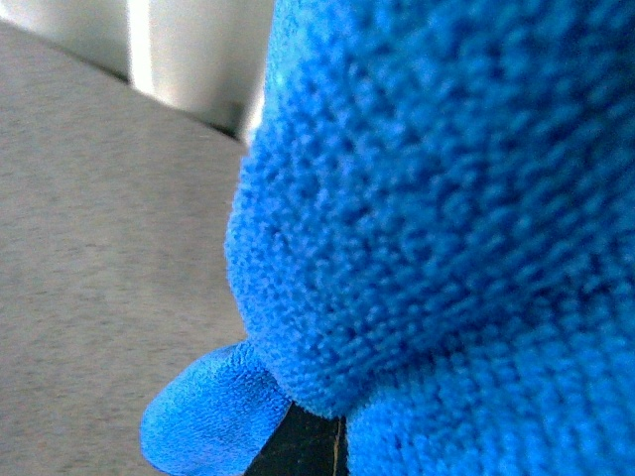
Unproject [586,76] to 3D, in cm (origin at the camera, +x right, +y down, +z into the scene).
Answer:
(2.7, -1.7, 4.0)

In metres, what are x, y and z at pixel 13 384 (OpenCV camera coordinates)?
(-0.237, 0.110, 0.305)

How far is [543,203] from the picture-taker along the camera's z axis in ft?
0.148

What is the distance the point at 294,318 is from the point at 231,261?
0.049ft

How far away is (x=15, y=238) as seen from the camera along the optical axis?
1.120ft

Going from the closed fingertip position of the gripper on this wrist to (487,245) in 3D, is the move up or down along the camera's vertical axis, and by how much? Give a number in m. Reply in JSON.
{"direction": "up", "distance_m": 0.022}

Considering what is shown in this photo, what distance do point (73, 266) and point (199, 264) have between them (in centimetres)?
10.9

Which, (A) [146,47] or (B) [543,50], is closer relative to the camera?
(B) [543,50]

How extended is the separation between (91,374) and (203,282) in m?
0.121

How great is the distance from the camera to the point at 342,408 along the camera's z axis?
6.6 cm

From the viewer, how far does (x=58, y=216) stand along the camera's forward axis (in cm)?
36.0

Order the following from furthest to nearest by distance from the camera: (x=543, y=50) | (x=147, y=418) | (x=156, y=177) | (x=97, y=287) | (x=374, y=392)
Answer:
(x=156, y=177)
(x=97, y=287)
(x=147, y=418)
(x=374, y=392)
(x=543, y=50)

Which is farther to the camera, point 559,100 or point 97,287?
point 97,287

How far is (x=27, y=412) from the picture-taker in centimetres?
30.1

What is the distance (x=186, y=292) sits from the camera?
37.6 cm

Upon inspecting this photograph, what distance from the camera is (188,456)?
109mm

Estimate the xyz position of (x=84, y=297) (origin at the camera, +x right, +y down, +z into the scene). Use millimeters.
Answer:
(-204, 48, 344)

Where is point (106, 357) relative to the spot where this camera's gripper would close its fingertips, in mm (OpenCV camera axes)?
(-187, 75, 233)

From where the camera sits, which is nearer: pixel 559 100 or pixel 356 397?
pixel 559 100

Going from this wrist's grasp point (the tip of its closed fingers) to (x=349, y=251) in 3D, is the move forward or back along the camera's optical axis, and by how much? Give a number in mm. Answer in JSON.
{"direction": "back", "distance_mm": 46}

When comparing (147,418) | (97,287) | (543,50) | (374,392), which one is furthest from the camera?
(97,287)

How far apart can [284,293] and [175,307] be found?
1.097ft

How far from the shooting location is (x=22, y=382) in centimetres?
30.7

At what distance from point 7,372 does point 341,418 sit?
35.1 centimetres

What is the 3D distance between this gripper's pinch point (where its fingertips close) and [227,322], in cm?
30.1

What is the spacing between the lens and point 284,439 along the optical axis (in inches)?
2.42
